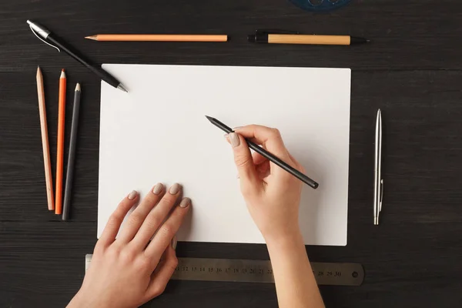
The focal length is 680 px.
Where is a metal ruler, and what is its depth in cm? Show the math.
Location: (260, 270)
Edge pixels: (87, 266), (362, 275)
Span in the image = √((362 − 87)² + (275 − 266)²) = 275 px
Physical span ≈ 32.7 cm
Distance = focal length × physical span / span in the image = 680 × 32.7 / 275 = 80.9 cm
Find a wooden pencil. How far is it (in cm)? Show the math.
Location: (45, 142)
Edge pixels: (37, 66), (51, 209)
Span in the image = √((51 − 37)² + (209 − 66)²) = 144 px
Physical span ≈ 17.1 cm
Distance = focal length × physical span / span in the image = 680 × 17.1 / 144 = 80.8 cm
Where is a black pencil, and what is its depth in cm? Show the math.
Location: (71, 155)
Edge pixels: (65, 219), (78, 83)
Span in the image = √((78 − 65)² + (219 − 83)²) = 137 px
Physical span ≈ 16.1 cm
Distance = focal length × physical span / span in the image = 680 × 16.1 / 137 = 79.9 cm
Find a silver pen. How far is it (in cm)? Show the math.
Location: (378, 171)
Edge pixels: (376, 223), (379, 109)
Span in the image = √((379 − 376)² + (223 − 109)²) = 114 px
Physical span ≈ 13.4 cm
Distance = focal length × physical span / span in the image = 680 × 13.4 / 114 = 79.9 cm
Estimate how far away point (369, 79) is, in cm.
80.3
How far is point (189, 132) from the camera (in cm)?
80.4
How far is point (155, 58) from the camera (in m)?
0.808
